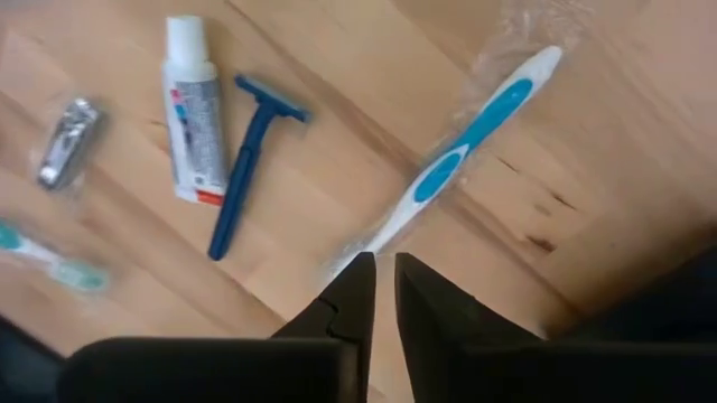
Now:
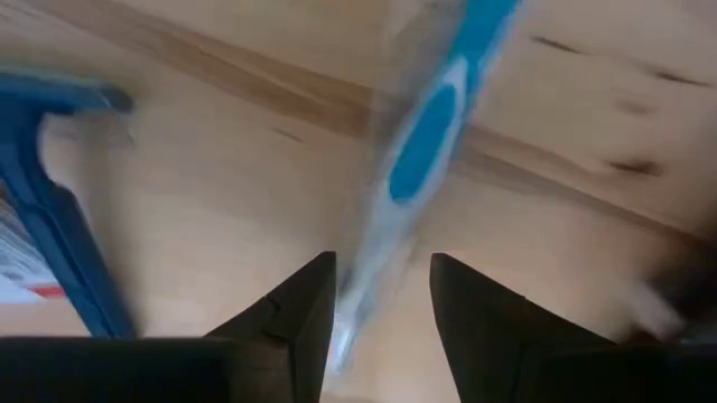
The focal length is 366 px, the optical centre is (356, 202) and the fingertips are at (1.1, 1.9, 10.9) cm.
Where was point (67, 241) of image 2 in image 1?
[248, 173]
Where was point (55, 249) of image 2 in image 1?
[242, 173]
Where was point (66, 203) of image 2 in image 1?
[257, 154]
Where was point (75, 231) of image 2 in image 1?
[251, 170]
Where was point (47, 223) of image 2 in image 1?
[248, 159]
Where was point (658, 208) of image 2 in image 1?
[549, 274]
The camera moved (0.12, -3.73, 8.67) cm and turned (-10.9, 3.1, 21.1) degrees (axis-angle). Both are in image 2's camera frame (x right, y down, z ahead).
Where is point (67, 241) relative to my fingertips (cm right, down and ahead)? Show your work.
Match in image 1: (248, 173)
Lens distortion: small
Without the rotation = (248, 173) rotated by (10.9, -3.1, -21.1) degrees = (207, 148)
Shift in x = 207 - 67 = 140 px
Pixels from centre = 207 - 356 = -149 px
Depth = (focal length × move right - pixels from centre × move ahead) / shift = (366 × 0.12 - (-149) × 8.67) / 140 = (43.92 - (-1291.83)) / 140 = 1335.75 / 140 = 9.5 cm
Right of the camera = (x - centre x) × depth / focal length = (67 - 356) × 9.5 / 366 = -7.5 cm
Down from the camera = (y - centre y) × depth / focal length = (241 - 202) × 9.5 / 366 = 1.0 cm
From the fingertips = (right, down, depth) - fingertips = (-7.5, 1.0, 9.5) - (1.1, 1.9, 10.9) = (-8.6, -0.9, -1.4) cm
Is that point where the fingertips would close? no
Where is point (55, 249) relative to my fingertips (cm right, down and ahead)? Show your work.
Match in image 1: (242, 173)
Lens distortion: small
Without the rotation = (242, 173) rotated by (10.9, -3.1, -21.1) degrees = (201, 151)
Shift in x = 201 - 55 = 146 px
Pixels from centre = 201 - 356 = -155 px
Depth = (focal length × move right - pixels from centre × move ahead) / shift = (366 × 0.12 - (-155) × 8.67) / 146 = (43.92 - (-1343.85)) / 146 = 1387.77 / 146 = 9.5 cm
Right of the camera = (x - centre x) × depth / focal length = (55 - 356) × 9.5 / 366 = -7.8 cm
Down from the camera = (y - centre y) × depth / focal length = (249 - 202) × 9.5 / 366 = 1.2 cm
From the fingertips = (right, down, depth) - fingertips = (-7.8, 1.2, 9.5) - (1.1, 1.9, 10.9) = (-8.9, -0.7, -1.4) cm
Is that point where the fingertips would close? no
